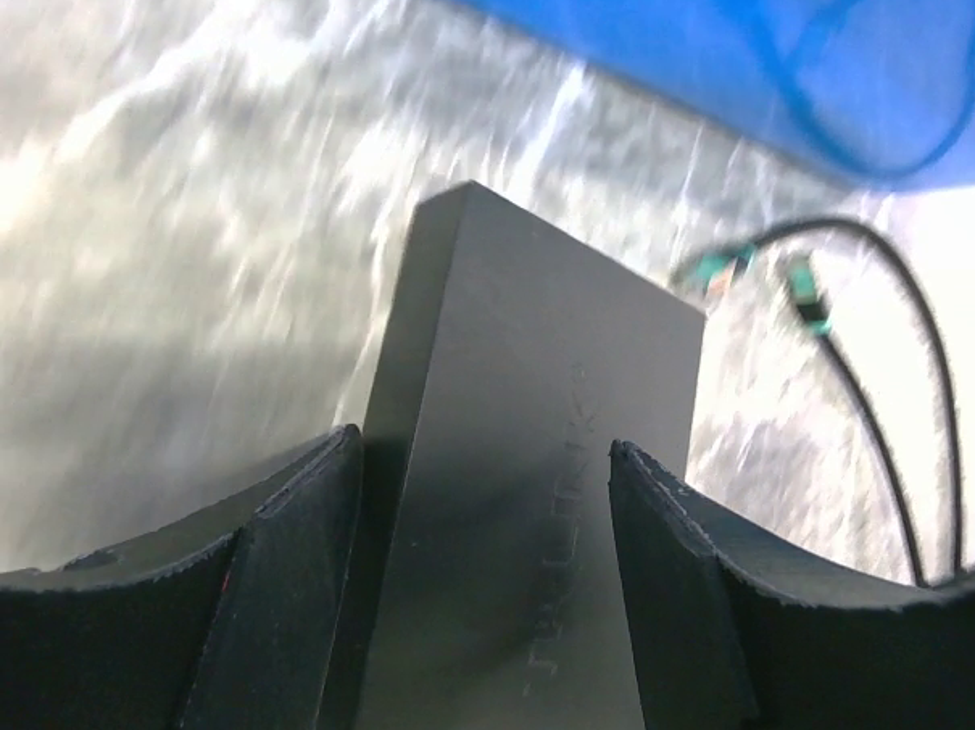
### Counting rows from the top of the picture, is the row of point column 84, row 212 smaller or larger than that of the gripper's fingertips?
Smaller.

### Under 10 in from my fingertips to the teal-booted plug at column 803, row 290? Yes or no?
Yes.

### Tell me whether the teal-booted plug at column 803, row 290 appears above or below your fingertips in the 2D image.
Above.

